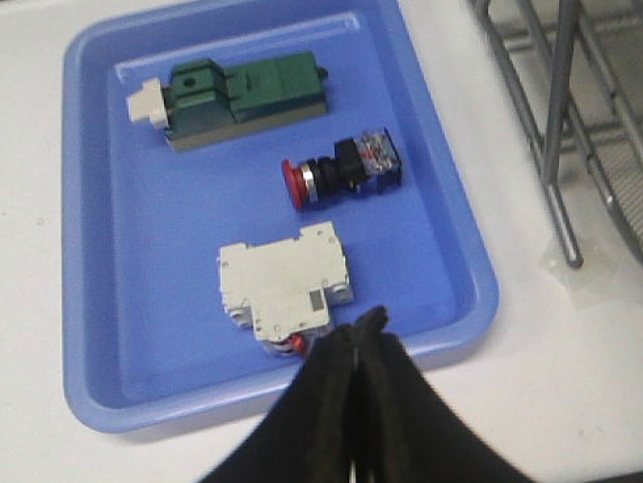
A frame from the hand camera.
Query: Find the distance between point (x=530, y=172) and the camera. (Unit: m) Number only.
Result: 0.438
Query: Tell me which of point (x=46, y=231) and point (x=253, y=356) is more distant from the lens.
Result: point (x=46, y=231)
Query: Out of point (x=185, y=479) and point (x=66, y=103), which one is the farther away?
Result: point (x=66, y=103)
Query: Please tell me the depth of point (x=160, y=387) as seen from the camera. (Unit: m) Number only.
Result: 0.404
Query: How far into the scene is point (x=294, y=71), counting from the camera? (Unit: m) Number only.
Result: 0.462
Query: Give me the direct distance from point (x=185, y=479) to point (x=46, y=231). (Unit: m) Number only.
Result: 0.207
